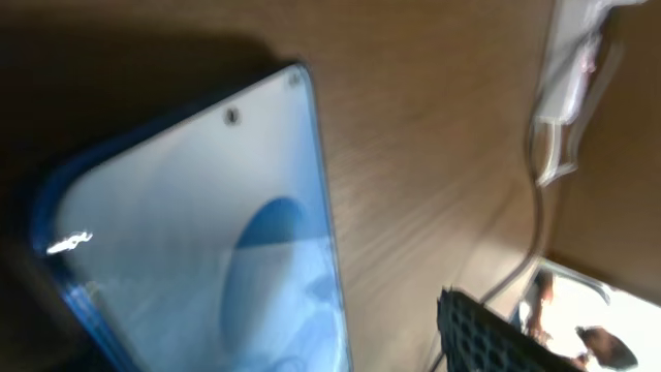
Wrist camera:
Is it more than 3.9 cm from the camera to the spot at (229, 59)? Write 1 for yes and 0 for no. 1
